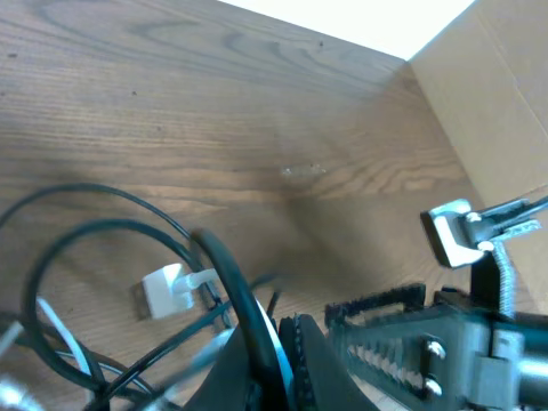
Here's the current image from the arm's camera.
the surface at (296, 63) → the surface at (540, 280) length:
63.8 cm.
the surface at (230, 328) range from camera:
35.6 cm.
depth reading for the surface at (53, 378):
26.5 cm.
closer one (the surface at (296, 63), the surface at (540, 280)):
The surface at (296, 63).
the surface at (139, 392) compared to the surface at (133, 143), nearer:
The surface at (139, 392).
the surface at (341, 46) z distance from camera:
75.3 cm.
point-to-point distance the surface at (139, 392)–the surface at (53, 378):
6.3 cm.
